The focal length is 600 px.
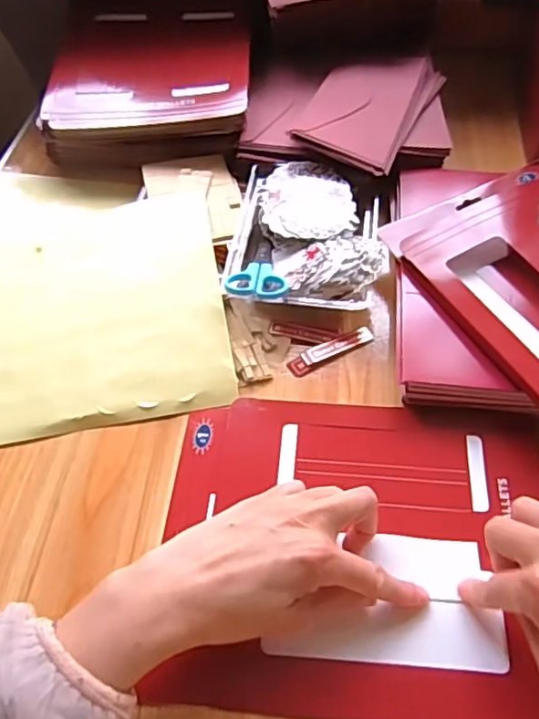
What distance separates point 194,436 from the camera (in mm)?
445

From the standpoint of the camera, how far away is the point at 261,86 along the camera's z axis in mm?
621

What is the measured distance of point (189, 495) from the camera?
41.8 centimetres

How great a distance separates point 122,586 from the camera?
0.31 m

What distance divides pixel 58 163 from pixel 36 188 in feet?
0.13

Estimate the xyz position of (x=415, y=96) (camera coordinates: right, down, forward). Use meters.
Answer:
(0.153, -0.275, 0.605)

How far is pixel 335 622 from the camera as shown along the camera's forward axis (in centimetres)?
36.7

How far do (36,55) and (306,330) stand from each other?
0.59 meters

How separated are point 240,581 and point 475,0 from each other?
2.408ft

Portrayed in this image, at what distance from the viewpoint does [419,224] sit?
52.0cm

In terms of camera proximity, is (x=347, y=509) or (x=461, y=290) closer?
(x=347, y=509)

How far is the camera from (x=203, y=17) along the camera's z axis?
0.67 metres

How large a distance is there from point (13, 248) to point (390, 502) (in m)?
0.40

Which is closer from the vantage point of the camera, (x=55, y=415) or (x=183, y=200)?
(x=55, y=415)

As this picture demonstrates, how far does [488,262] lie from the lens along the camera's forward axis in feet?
1.62

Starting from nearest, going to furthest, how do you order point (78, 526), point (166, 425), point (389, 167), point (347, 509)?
1. point (347, 509)
2. point (78, 526)
3. point (166, 425)
4. point (389, 167)

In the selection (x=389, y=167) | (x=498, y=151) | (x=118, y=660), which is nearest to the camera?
(x=118, y=660)

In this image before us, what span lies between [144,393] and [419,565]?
231mm

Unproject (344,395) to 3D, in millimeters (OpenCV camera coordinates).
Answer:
(59, 28, 463)

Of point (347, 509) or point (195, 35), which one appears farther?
point (195, 35)

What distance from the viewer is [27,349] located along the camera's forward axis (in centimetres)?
48.4

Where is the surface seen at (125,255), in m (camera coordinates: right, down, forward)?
(-0.126, -0.092, 0.530)

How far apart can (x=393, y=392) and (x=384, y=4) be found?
428 millimetres
